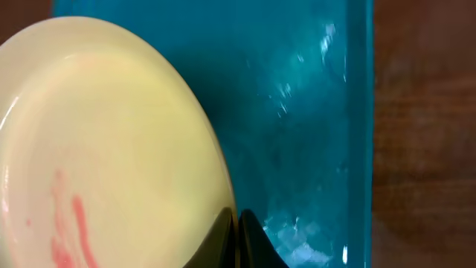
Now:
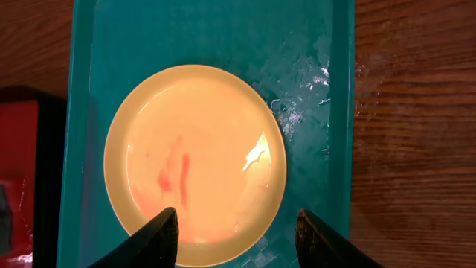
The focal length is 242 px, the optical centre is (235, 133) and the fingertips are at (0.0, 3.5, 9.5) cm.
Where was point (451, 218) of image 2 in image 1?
[470, 224]
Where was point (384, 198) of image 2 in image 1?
[403, 208]
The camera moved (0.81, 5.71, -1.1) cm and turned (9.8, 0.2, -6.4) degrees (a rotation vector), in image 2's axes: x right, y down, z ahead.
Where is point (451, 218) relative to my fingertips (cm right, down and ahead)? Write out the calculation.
In image 1: (470, 224)
Lens distortion: small
Corrected for the turn = (470, 224) rotated by (-9.8, -0.2, 6.4) degrees = (476, 304)
Shift in y = 304 − 218 = 86 px
Pixels from centre = 304 − 133 = 171 px
Depth = (focal length × move down − pixels from centre × move ahead) / shift = (242 × 5.71 − 171 × (-1.1)) / 86 = (1381.82 − (-188.1)) / 86 = 1569.92 / 86 = 18.3 cm
Right of the camera ≈ 16.5 cm
Down from the camera ≈ 6.5 cm
Offset = (right, down, depth) − fingertips = (16.5, 6.5, 18.3) − (0.0, 3.5, 9.5) = (16.5, 3.0, 8.8) cm
Between the fingers? no
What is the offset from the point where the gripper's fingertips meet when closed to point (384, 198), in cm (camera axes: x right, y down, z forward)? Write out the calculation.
In image 1: (403, 208)
Lens distortion: small
Corrected for the turn = (403, 208) rotated by (-9.8, -0.2, 6.4) degrees = (402, 276)
Shift in y = 276 − 198 = 78 px
Pixels from centre = 276 − 133 = 143 px
Depth = (focal length × move down − pixels from centre × move ahead) / shift = (242 × 5.71 − 143 × (-1.1)) / 78 = (1381.82 − (-157.3)) / 78 = 1539.12 / 78 = 19.7 cm
Right of the camera = (x − centre x) × depth / focal length = (384 − 235) × 19.7 / 242 = 12.1 cm
Down from the camera = (y − centre y) × depth / focal length = (198 − 133) × 19.7 / 242 = 5.3 cm
Offset = (right, down, depth) − fingertips = (12.1, 5.3, 19.7) − (0.0, 3.5, 9.5) = (12.1, 1.8, 10.2) cm
Between the fingers? no
